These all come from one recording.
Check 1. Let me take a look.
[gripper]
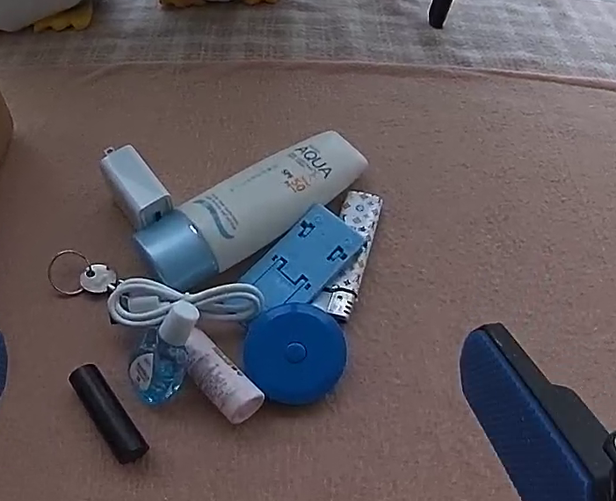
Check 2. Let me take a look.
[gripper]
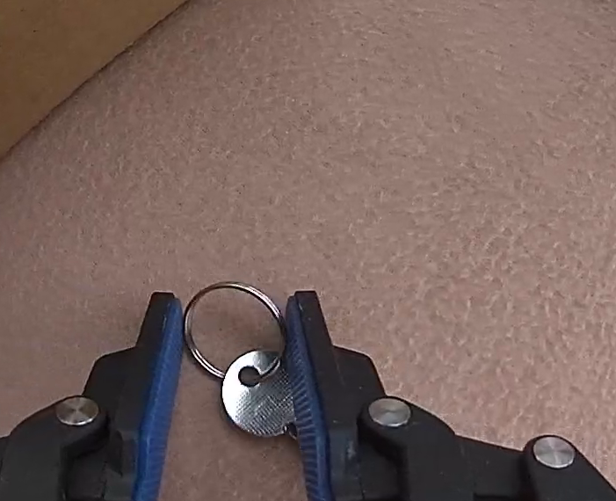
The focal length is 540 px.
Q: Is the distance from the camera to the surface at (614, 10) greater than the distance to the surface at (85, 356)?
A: yep
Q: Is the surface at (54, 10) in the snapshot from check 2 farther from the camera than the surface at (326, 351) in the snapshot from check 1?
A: nope
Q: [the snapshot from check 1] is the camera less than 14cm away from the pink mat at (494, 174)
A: nope
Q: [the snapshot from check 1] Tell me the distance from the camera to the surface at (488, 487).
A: 24.0cm
